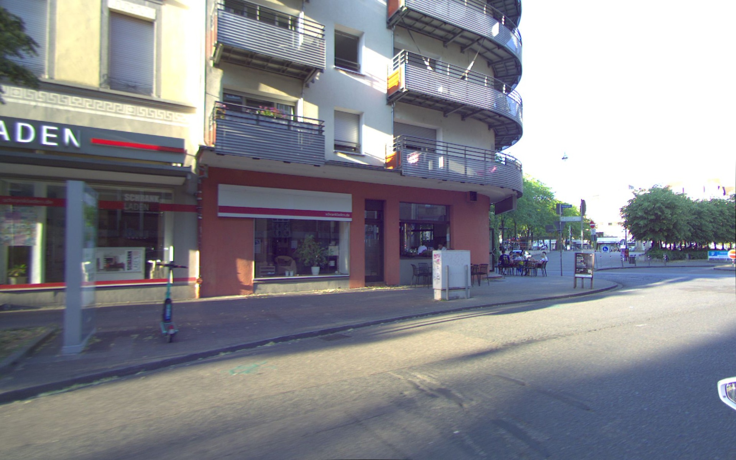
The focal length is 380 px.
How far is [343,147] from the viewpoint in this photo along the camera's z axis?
13434mm

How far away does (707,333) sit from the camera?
6338 millimetres

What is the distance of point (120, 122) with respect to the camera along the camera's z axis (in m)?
10.1

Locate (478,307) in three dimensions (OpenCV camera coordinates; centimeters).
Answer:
(274, 183, 963)

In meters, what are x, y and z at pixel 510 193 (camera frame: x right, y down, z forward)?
(6.43, -1.73, 17.43)

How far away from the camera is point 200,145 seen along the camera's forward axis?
9.73m

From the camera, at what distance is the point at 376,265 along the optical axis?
1431 cm

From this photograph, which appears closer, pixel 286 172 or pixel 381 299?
pixel 381 299

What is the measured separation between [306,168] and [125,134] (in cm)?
483

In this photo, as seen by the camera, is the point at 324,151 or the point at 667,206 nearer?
the point at 324,151

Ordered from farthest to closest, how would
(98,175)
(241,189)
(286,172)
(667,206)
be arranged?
(667,206) > (286,172) > (241,189) > (98,175)

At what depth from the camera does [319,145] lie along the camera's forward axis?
11343 millimetres

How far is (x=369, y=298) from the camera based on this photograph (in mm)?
10420

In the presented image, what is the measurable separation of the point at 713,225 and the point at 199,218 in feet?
194

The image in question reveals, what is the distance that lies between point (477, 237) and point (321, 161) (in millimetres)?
8384

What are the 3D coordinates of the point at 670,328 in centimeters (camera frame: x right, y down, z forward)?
(540, 165, 680)

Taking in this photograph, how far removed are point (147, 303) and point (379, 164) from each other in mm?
8367

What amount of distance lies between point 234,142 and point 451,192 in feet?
29.8

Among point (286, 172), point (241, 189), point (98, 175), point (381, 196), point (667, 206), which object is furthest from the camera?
point (667, 206)

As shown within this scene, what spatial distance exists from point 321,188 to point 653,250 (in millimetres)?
37745

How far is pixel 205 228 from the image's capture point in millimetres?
10996

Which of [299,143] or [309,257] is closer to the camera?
[299,143]

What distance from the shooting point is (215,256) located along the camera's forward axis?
1112cm
